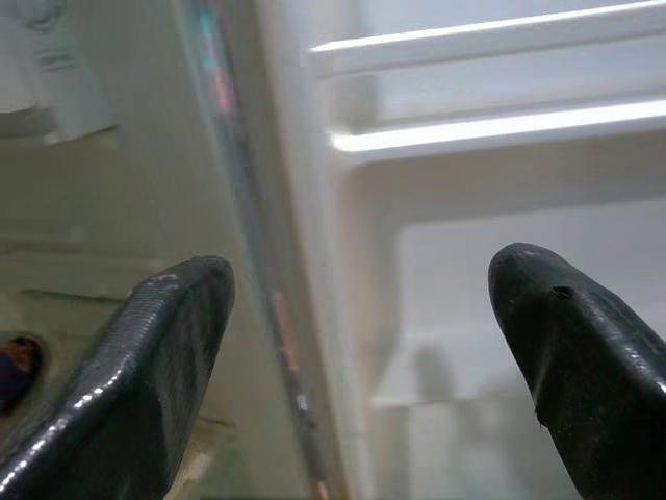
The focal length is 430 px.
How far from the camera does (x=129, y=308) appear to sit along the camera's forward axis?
0.07 meters

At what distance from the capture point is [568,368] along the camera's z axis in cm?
7.1

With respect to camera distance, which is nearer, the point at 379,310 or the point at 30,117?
the point at 30,117

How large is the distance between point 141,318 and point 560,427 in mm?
73

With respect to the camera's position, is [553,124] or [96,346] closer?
[96,346]

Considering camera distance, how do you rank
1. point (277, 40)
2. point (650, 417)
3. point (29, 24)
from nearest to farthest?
point (650, 417) → point (277, 40) → point (29, 24)

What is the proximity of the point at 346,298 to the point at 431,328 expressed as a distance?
0.12m

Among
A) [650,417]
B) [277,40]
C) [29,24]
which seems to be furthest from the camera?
[29,24]

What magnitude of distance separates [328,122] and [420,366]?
0.23 metres

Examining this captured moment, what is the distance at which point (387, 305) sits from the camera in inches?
14.21

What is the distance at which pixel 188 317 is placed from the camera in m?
0.07

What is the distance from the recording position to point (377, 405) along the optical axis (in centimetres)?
33.5

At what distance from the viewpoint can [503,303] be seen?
0.307ft

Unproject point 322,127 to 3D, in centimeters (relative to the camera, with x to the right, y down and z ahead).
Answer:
(-0.7, -6.0, 21.2)

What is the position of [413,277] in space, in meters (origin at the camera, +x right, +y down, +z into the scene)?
(0.064, 0.024, 0.348)

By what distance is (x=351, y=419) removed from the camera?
32.2cm

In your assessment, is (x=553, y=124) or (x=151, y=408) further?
(x=553, y=124)

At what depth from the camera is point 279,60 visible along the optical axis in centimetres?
19.4

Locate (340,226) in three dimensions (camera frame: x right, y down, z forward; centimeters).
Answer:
(0.3, -1.4, 26.5)

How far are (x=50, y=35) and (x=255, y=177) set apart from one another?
16.4 centimetres

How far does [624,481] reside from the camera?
6.1cm
